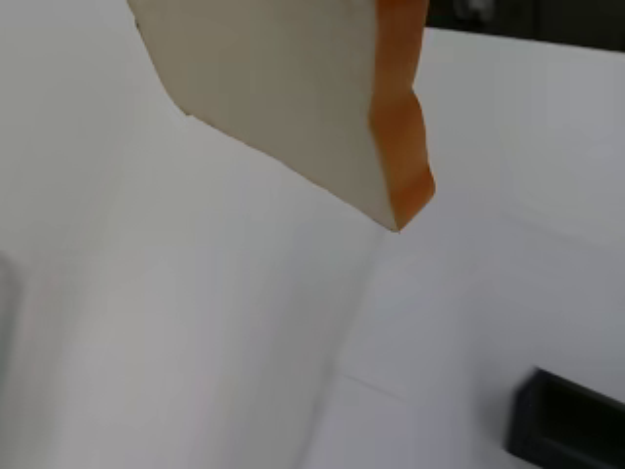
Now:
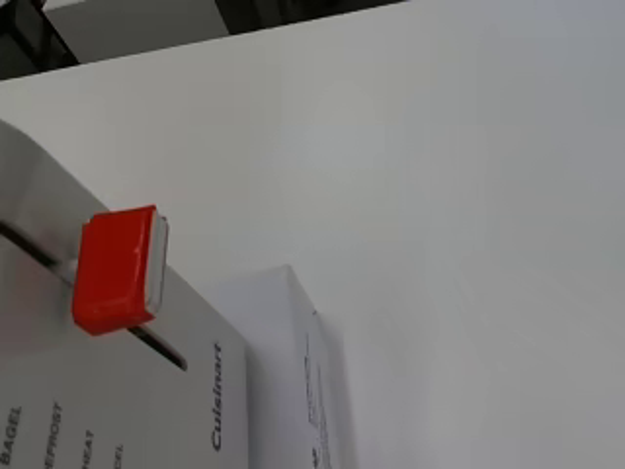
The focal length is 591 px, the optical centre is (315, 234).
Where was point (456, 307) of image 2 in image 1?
[112, 271]
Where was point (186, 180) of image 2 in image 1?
out of view
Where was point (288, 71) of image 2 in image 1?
[52, 27]
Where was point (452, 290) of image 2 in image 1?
[115, 257]
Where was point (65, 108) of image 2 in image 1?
out of view
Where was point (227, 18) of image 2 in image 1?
out of view
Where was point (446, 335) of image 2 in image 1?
[96, 291]
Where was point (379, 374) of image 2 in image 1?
[33, 312]
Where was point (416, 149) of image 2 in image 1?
[134, 134]
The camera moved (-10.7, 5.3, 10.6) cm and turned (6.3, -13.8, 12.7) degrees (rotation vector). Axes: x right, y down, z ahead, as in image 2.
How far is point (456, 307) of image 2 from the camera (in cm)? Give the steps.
Match in image 1: (112, 271)
Lens distortion: small
Corrected for the turn = (112, 271) rotated by (-6.3, 13.8, -12.7) degrees = (278, 360)
Parallax in x = 278 - 456 = -178 px
Pixels from centre = 278 - 315 = -37 px
Depth = (focal length * move right - pixels from centre * move ahead) / parallax = (591 * (-10.7) - (-37) * 10.6) / (-178) = (-6323.7 - (-392.2)) / (-178) = -5931.5 / (-178) = 33.3 cm
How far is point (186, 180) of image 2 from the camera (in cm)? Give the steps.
Match in image 1: out of view, so can't triangulate
Depth: about 45.9 cm
